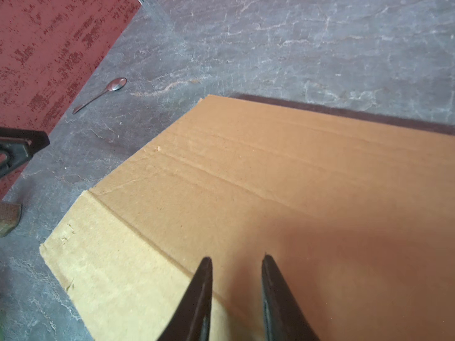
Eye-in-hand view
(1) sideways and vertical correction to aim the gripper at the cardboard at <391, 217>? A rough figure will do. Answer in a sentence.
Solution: Before approaching the cardboard at <391, 217>, the arm must first move 9 centimeters right and 1 centimeter up.
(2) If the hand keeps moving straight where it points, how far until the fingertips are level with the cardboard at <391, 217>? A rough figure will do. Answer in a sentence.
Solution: Only counting the approach direction, the cardboard at <391, 217> is forward of the fingertip plane by 2 centimeters.
